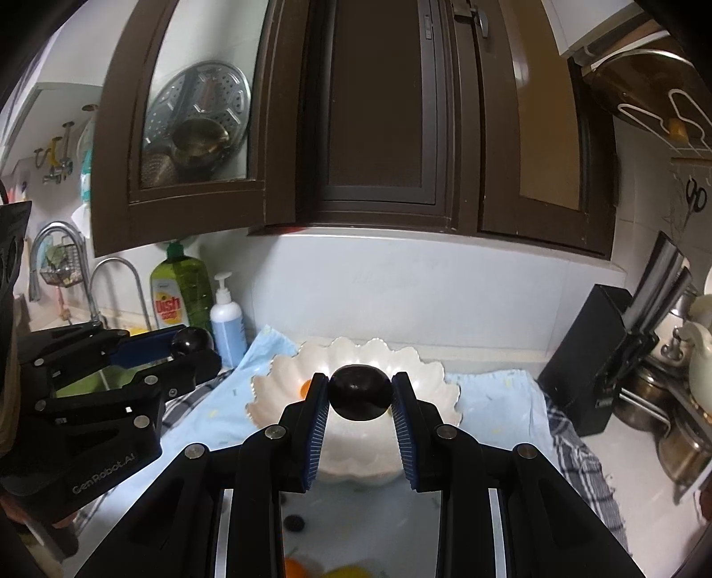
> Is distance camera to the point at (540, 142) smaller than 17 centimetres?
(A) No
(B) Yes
(A)
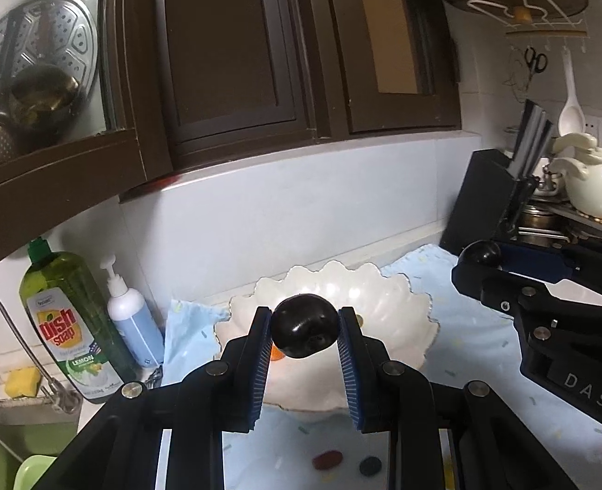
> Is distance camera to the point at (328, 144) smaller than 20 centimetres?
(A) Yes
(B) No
(B)
